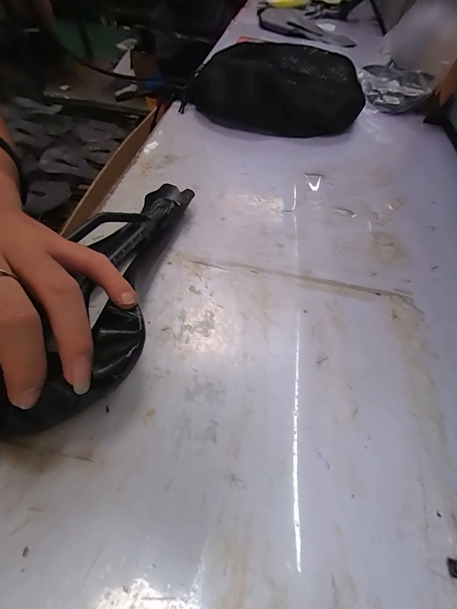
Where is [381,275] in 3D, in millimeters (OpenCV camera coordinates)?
(156, -30, 287)

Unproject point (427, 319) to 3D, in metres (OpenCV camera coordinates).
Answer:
(0.182, 0.013, 0.258)

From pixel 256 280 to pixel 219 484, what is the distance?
0.552ft

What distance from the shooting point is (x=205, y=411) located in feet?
0.646

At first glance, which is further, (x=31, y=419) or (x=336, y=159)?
(x=336, y=159)

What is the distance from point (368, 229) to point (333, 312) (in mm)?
131

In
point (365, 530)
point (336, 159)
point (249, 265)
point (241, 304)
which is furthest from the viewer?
point (336, 159)

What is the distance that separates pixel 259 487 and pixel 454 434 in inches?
5.75

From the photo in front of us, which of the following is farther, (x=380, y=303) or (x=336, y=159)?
(x=336, y=159)

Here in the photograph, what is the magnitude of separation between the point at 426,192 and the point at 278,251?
9.54 inches

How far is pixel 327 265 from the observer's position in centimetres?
28.9

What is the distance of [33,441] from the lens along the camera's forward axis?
17.8cm

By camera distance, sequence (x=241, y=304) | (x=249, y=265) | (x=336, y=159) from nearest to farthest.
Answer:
(x=241, y=304)
(x=249, y=265)
(x=336, y=159)

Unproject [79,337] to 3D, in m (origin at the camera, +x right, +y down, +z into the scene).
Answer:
(-0.079, 0.017, 0.150)

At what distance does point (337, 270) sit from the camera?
28.5 cm

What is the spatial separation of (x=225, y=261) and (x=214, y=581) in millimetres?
231

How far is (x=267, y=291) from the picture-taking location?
0.263m

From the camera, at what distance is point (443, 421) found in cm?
20.5

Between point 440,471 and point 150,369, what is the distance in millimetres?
210

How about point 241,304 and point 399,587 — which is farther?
point 241,304

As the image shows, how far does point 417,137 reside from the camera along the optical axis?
1.604ft

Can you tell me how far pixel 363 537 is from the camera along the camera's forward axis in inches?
6.44

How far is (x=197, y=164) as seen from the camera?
377 mm
